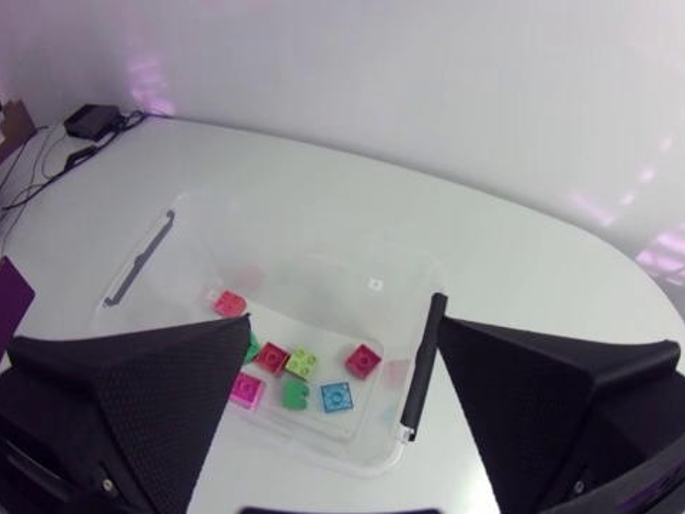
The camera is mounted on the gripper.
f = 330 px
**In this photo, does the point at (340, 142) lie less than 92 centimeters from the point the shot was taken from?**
yes

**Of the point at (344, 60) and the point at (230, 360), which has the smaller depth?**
the point at (230, 360)

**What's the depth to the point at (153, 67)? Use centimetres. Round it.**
63 centimeters

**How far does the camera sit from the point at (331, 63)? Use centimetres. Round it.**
50 centimeters

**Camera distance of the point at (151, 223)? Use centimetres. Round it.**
52 centimeters

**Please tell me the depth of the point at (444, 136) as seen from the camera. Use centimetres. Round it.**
53 centimeters

